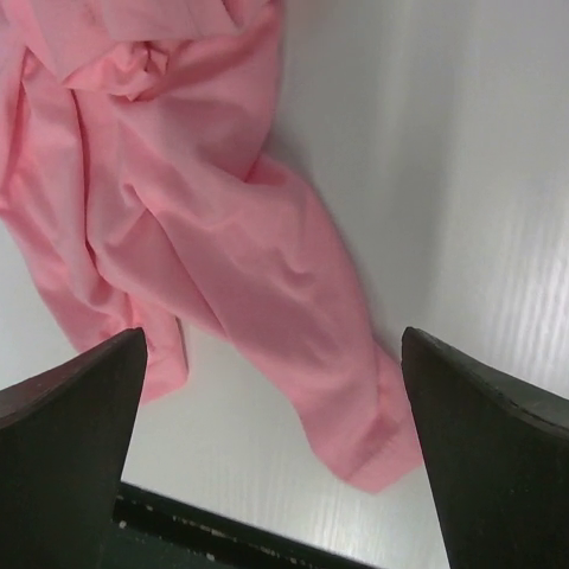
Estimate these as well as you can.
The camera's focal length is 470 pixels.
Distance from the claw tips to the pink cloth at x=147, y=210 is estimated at one hundred sixty-three millimetres.
